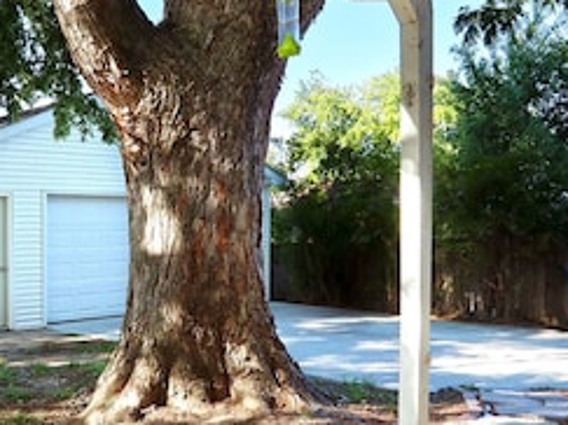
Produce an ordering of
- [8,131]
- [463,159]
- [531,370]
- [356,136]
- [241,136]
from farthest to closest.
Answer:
[356,136], [463,159], [8,131], [531,370], [241,136]

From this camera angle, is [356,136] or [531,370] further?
[356,136]

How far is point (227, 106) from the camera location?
5.12 meters

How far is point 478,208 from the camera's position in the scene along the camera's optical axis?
1151 centimetres

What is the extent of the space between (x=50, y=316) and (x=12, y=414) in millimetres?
5598

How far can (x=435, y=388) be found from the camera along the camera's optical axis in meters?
6.45

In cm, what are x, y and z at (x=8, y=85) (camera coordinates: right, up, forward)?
(-456, 214, 1134)

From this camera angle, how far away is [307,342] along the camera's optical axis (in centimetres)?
929

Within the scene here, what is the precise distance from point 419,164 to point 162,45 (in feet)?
7.81

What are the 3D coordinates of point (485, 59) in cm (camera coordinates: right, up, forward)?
(288, 229, 1221)

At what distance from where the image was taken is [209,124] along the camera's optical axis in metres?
5.06

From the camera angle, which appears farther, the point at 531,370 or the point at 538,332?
the point at 538,332

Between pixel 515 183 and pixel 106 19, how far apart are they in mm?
7855

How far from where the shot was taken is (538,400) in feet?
20.0

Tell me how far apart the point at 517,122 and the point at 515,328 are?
2.95 meters

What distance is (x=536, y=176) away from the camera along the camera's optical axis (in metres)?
11.3

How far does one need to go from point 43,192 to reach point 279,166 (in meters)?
6.08

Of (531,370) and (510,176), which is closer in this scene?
(531,370)

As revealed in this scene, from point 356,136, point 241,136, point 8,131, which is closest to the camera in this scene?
point 241,136

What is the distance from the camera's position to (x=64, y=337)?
29.9 feet

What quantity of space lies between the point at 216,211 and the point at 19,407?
2.14 meters

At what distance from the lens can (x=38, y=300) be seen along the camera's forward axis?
10096 mm

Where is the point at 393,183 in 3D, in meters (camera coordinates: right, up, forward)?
(1.66, 0.45, 12.63)
